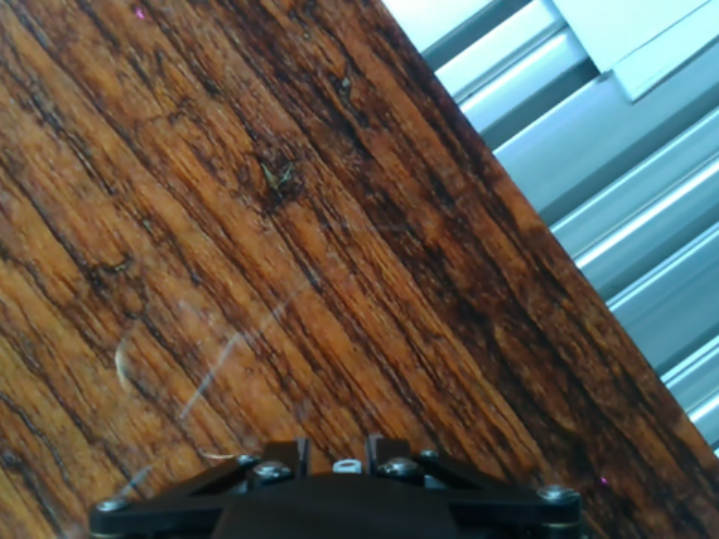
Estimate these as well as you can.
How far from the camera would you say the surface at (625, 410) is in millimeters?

282

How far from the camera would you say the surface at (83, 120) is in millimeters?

269

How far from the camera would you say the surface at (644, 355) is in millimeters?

282

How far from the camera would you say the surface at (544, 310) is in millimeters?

279

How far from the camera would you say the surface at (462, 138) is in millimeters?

275

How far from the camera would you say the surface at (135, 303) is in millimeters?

271

